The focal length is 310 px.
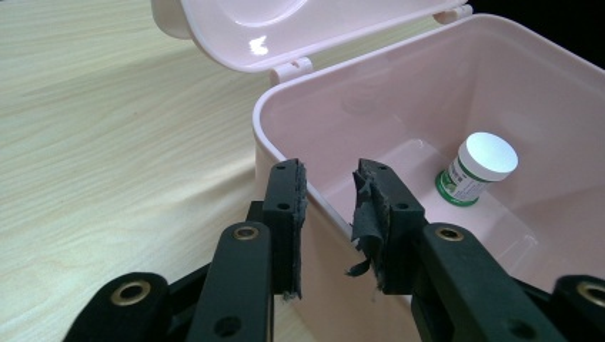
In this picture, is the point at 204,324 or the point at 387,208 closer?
the point at 204,324

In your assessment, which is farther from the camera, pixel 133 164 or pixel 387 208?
pixel 133 164

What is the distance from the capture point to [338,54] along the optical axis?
39.3 centimetres

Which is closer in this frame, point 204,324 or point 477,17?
point 204,324

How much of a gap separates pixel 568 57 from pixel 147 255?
0.308 meters

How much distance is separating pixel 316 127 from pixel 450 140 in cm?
17.5

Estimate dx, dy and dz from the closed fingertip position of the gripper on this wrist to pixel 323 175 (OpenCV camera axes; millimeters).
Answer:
(6, -4, 121)

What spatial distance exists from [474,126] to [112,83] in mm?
340

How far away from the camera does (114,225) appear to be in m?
0.216

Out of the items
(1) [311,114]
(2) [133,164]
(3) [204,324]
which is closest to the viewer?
(3) [204,324]

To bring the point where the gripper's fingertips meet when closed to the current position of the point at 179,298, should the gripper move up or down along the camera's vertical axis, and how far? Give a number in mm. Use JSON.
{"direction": "down", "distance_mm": 19}

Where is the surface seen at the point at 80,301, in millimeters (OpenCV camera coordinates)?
(-134, 79, 185)

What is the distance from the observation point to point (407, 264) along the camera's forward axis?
77 millimetres

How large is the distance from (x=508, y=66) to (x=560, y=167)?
0.279 feet

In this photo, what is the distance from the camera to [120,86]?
0.299 meters

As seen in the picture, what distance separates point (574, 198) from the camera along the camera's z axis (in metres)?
0.230

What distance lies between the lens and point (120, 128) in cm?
26.8

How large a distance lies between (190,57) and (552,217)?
1.238 ft

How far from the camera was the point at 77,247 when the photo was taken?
0.669 feet

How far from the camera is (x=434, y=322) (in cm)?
6.5

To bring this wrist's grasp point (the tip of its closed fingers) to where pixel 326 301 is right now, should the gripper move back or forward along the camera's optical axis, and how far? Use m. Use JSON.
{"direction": "forward", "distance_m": 0.025}

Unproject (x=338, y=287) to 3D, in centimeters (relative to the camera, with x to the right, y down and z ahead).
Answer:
(1.3, 4.1, 11.0)

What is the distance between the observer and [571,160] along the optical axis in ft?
0.729

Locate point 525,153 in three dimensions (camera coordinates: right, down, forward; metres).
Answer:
(0.178, -0.014, 0.245)

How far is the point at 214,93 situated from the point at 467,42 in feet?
0.750

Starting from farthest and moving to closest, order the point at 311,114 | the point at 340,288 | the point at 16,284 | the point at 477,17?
the point at 477,17 → the point at 16,284 → the point at 311,114 → the point at 340,288

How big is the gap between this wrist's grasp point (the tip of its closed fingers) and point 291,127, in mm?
58
